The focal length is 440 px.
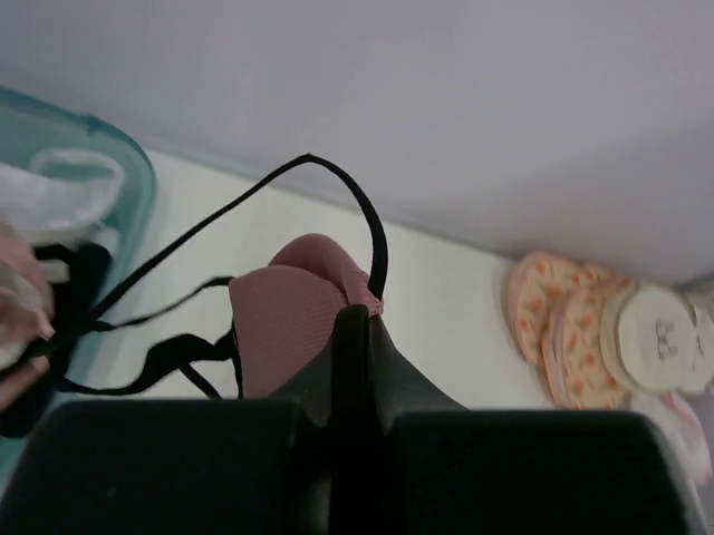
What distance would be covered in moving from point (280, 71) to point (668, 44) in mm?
367

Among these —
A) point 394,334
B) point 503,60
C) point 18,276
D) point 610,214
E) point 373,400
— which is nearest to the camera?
point 373,400

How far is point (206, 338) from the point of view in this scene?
0.471m

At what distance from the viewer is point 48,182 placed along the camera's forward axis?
40.9cm

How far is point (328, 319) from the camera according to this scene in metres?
0.169

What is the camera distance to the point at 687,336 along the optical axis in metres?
0.673

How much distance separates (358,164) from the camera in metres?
0.558

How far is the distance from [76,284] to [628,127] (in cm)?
59.0

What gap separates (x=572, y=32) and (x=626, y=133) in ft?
0.540

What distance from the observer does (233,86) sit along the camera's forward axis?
1.496 ft

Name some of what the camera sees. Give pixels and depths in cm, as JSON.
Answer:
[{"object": "teal plastic basket", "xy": [135, 167], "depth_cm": 43.2}]

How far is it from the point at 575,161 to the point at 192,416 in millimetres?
596

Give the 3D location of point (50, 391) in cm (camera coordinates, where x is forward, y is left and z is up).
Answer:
(35.4, 25.6, -10.0)

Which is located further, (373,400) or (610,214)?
(610,214)

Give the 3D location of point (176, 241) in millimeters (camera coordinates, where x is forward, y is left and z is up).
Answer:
(501, 214, 33)

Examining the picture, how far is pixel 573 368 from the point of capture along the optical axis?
2.122 feet

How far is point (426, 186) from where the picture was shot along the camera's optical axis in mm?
594
